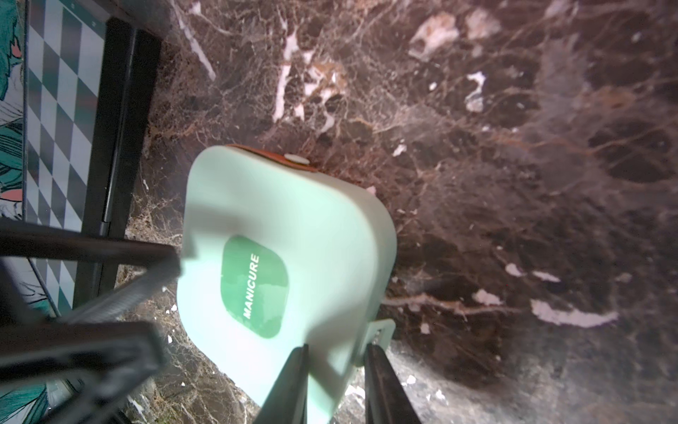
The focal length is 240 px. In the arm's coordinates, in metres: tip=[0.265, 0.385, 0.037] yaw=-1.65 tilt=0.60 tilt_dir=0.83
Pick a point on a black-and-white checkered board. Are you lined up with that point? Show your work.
Black-and-white checkered board: at (64, 53)
Going straight down, the gripper lands at: (337, 353)
Error right in the picture ≈ -0.214 m
Error up in the picture ≈ 0.150 m
Picture right, in the arm's axes = (cos(yaw), sin(yaw)) = (cos(-1.65), sin(-1.65)) = (-0.079, -0.997)
Picture up, in the arm's axes = (-sin(yaw), cos(yaw)) = (0.997, -0.079)
Move = error right × picture right + error up × picture up = -0.214 × (-0.079, -0.997) + 0.150 × (0.997, -0.079) = (0.166, 0.202) m
Target = tip + move = (0.265, 0.385) + (0.166, 0.202) = (0.431, 0.587) m
Distance to move = √(0.166² + 0.202²) = 0.261 m
Lined up (within 0.02 m)? 0.261 ≥ 0.02, so no
